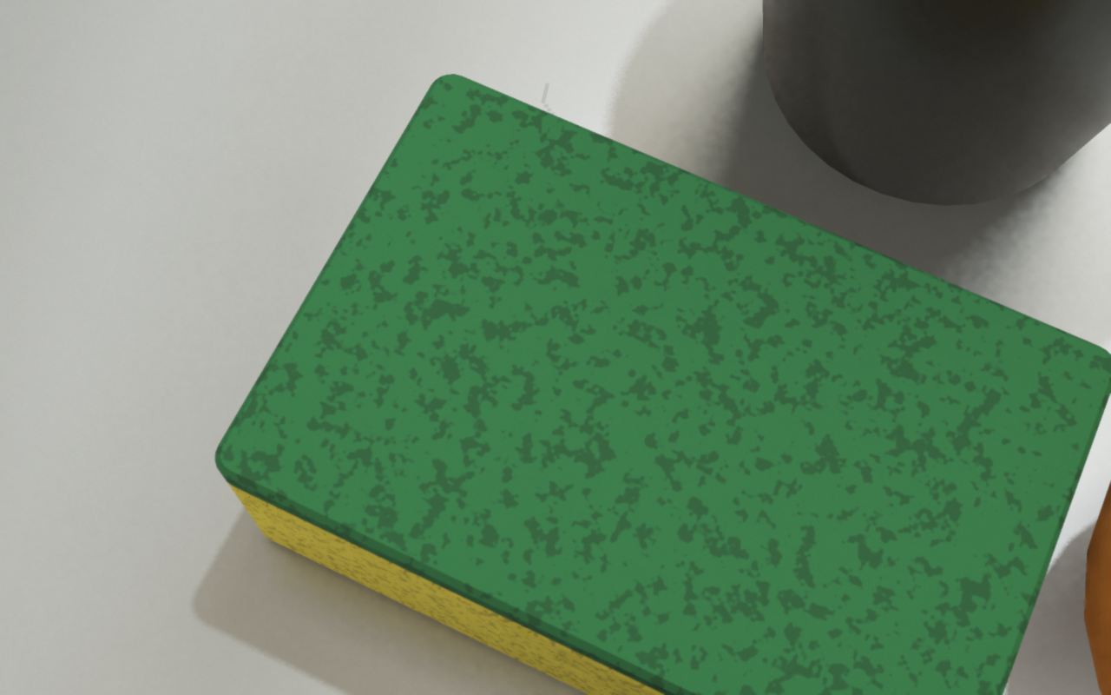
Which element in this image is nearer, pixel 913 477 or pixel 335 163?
pixel 913 477

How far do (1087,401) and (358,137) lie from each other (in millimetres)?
133

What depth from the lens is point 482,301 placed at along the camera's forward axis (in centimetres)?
21.2

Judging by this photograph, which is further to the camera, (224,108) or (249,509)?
(224,108)

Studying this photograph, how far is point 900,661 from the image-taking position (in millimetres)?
194

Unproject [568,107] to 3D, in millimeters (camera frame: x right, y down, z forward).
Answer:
(2, -44, 267)

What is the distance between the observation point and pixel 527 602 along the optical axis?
0.20 m

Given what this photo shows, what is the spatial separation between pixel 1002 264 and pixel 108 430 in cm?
15.6

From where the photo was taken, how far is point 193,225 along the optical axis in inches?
10.15

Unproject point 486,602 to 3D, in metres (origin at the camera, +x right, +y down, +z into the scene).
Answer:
(-0.009, 0.034, 0.197)

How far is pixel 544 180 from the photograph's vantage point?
21.9 centimetres

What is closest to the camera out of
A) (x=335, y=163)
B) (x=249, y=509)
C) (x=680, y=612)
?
(x=680, y=612)

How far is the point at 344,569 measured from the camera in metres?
0.23

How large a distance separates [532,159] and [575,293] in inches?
0.90

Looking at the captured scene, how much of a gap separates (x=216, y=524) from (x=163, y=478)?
1.2 centimetres

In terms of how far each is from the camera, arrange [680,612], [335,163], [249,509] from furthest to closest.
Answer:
[335,163]
[249,509]
[680,612]

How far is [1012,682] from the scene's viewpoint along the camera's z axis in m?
0.23

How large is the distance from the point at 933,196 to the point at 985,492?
72 millimetres

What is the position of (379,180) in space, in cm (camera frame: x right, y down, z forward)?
(-2.6, -2.5, 21.9)

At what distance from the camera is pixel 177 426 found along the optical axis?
0.24 m

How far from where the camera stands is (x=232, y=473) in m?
0.20

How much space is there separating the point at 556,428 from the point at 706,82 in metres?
0.09
